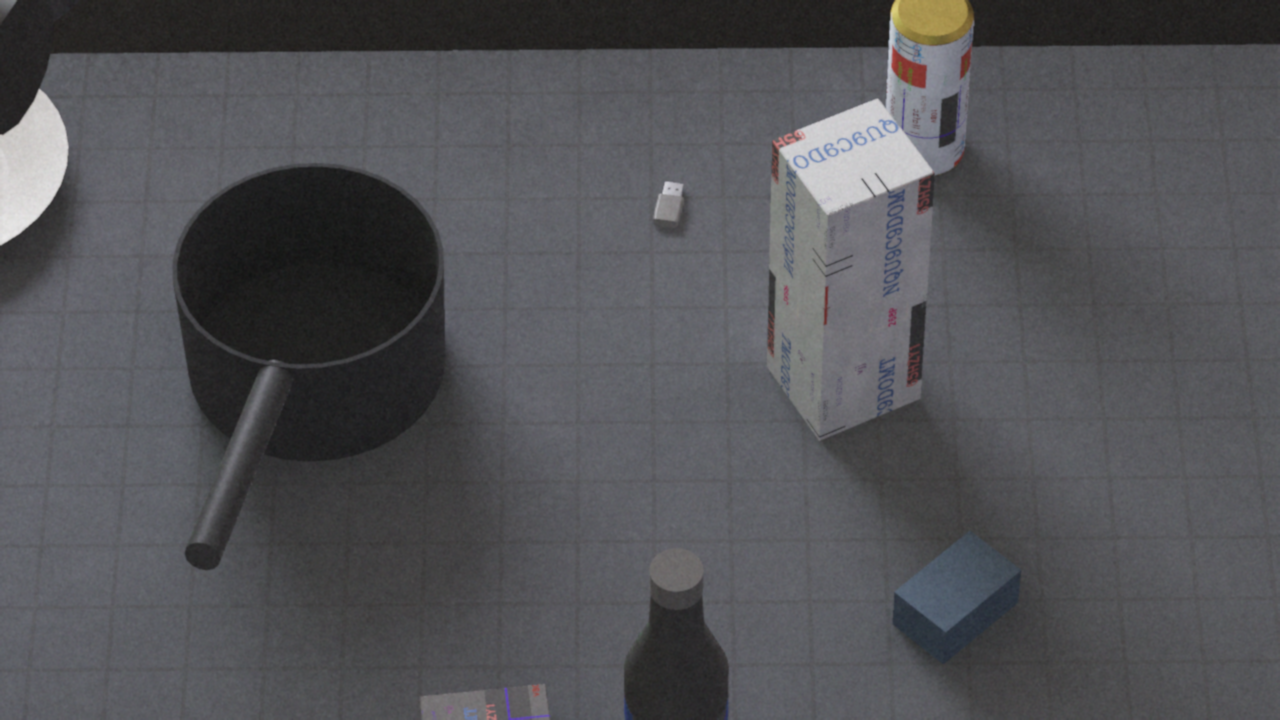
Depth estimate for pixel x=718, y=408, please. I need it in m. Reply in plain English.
It's 2.98 metres away.
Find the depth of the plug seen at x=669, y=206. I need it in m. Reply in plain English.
That's 3.08 metres.
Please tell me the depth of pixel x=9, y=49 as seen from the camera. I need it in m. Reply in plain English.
I'd estimate 2.63 metres.
